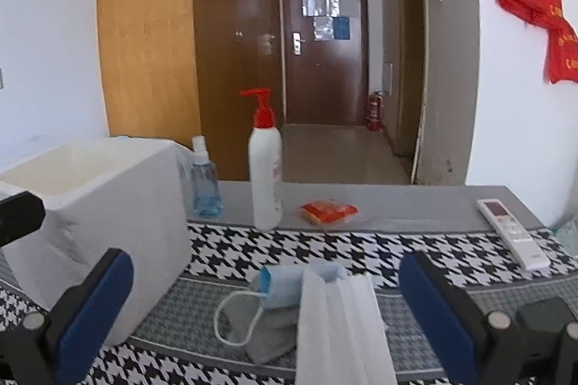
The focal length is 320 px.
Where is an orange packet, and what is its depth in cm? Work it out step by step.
Pixel: (326, 211)
Edges: (300, 213), (357, 213)
Apparent span = 357 - 300 = 57 px
True span ≈ 8.6 cm
Depth = focal length × true span / apparent span = 320 × 8.6 / 57 = 48.3 cm
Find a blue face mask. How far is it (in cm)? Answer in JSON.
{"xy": [283, 287], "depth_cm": 26.7}
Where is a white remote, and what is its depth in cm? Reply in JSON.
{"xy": [511, 233], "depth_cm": 35.3}
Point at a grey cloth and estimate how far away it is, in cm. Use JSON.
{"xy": [267, 336], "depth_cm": 26.3}
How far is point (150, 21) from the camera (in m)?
1.417
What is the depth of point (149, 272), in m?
0.307
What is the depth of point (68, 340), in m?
0.060
